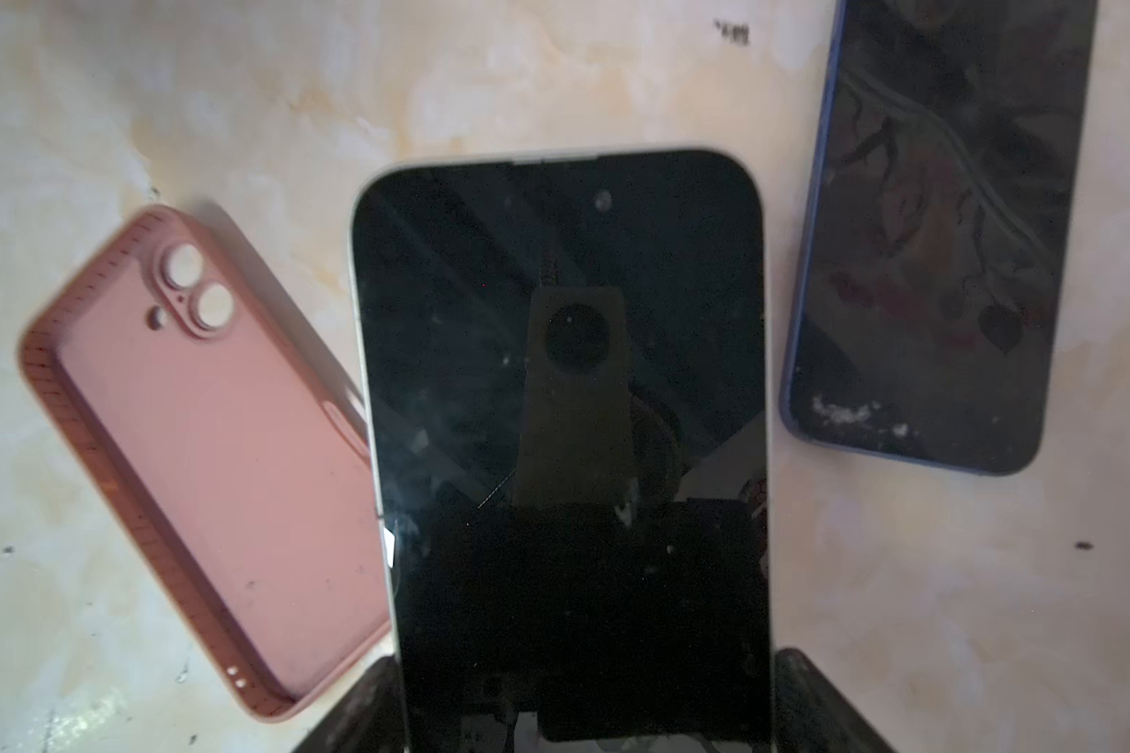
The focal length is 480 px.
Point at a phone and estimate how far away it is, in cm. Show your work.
Pixel: (953, 96)
Edge pixels: (809, 206), (1065, 240)
Size in the image = √((1065 − 809)² + (240 − 206)²) = 258 px
Actual size ≈ 7.1 cm
Depth = focal length × actual size ÷ size in the image = 480 × 7.1 ÷ 258 = 13.2 cm
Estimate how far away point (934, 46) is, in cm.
14.2
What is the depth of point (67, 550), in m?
0.161
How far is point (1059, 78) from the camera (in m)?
0.138
